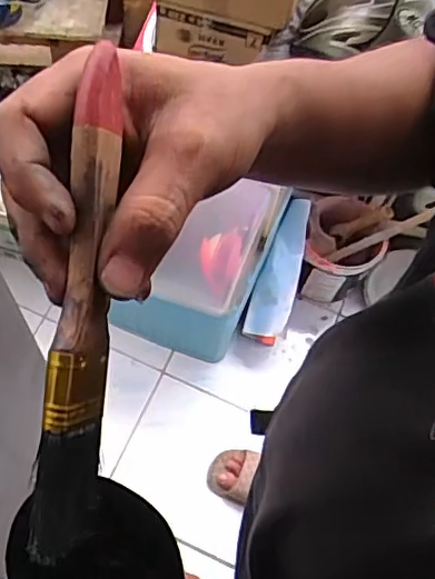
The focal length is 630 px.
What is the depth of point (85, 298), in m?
0.212
